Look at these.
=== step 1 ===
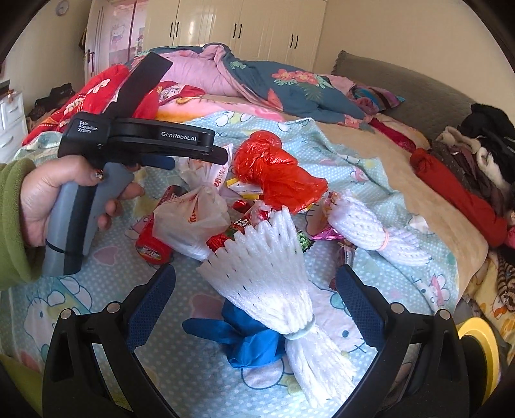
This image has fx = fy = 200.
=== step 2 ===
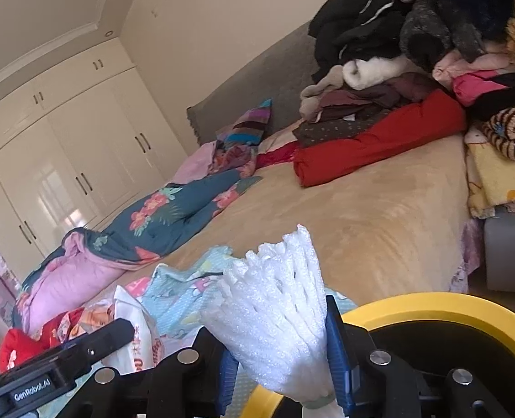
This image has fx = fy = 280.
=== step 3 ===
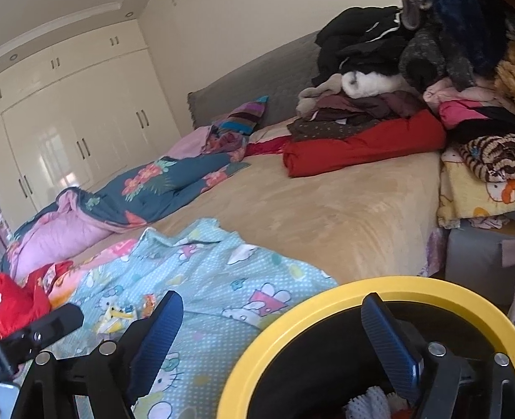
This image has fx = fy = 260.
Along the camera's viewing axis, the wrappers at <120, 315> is 358 millimetres out.
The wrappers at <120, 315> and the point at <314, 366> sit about 318 millimetres from each other.
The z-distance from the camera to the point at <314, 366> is 233 millimetres.
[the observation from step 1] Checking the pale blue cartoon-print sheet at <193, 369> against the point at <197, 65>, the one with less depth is the pale blue cartoon-print sheet at <193, 369>.
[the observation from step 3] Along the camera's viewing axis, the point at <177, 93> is 2727 millimetres out.
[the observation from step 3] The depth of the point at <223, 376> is 239 millimetres.
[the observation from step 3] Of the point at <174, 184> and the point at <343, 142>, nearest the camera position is the point at <343, 142>.
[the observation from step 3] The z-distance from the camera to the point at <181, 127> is 3043 millimetres.
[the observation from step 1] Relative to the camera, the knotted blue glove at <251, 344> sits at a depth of 104 millimetres.
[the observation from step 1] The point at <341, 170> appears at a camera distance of 325 millimetres.
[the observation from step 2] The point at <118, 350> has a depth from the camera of 164 millimetres.
